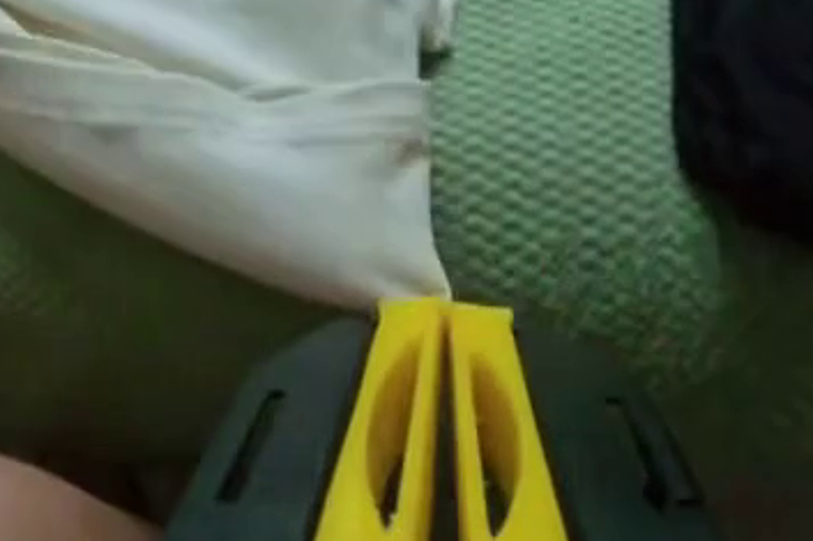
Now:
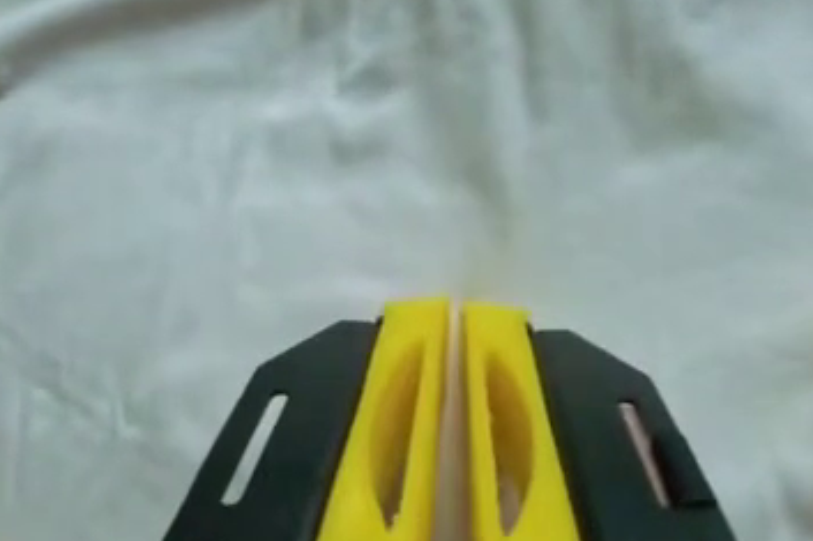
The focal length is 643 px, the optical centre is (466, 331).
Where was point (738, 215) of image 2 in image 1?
out of view
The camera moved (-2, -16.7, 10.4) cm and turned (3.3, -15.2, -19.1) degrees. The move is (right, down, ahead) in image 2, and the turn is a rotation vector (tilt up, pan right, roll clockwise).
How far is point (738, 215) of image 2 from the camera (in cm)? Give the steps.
In image 1: out of view, so can't triangulate
Depth by eye ≈ 18.8 cm
